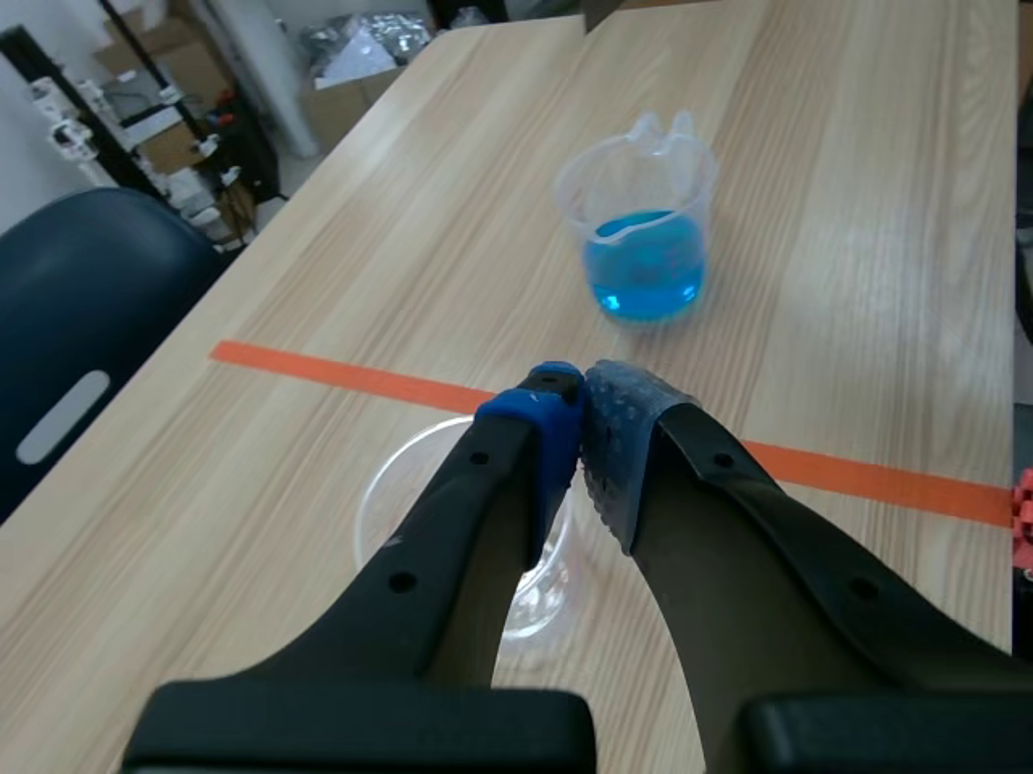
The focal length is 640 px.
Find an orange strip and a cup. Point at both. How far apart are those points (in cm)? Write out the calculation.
Orange strip: at (970, 500), depth ≈ 28.8 cm
Cup: at (633, 197), depth ≈ 41.7 cm
Gap in the image plane ≈ 22.3 cm
Depth gap = 41.7 − 28.8 = 12.9 cm
Total distance = √(gap in the image plane² + depth gap²) = √(22.3² + 12.9²) = 25.8 cm
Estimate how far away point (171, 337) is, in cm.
54.0
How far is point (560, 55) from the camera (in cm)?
68.0
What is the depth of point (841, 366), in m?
0.353
